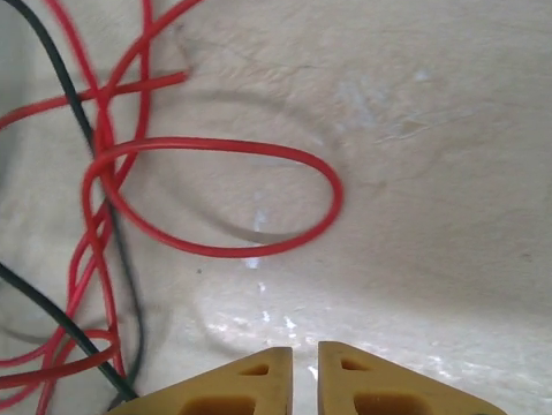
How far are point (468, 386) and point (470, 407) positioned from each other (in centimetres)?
7.5

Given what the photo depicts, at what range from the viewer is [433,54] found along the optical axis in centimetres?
12.2

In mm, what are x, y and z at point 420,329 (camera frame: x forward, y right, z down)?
(132, 43, 36)

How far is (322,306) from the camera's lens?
0.464ft

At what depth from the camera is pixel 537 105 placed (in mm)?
115

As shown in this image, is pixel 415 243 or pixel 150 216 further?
pixel 150 216

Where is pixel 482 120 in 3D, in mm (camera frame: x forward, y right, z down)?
(120, 56, -24)

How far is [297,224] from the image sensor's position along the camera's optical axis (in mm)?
141

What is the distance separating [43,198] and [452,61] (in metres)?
0.15

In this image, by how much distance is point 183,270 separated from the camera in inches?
6.15

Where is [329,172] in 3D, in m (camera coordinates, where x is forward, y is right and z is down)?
(0.134, 0.016, -0.010)

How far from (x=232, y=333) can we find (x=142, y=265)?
0.130 ft

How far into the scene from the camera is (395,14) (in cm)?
12.4

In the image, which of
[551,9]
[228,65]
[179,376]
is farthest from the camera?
[179,376]

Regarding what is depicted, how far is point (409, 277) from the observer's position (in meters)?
0.13

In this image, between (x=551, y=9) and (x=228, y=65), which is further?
(x=228, y=65)

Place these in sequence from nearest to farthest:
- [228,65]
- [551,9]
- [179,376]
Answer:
[551,9], [228,65], [179,376]

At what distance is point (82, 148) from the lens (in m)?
0.16

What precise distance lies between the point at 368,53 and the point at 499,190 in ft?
0.17

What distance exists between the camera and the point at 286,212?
0.464 ft

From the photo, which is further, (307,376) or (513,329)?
(307,376)

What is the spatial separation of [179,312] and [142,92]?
75 mm

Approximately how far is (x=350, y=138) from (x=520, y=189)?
0.05 metres
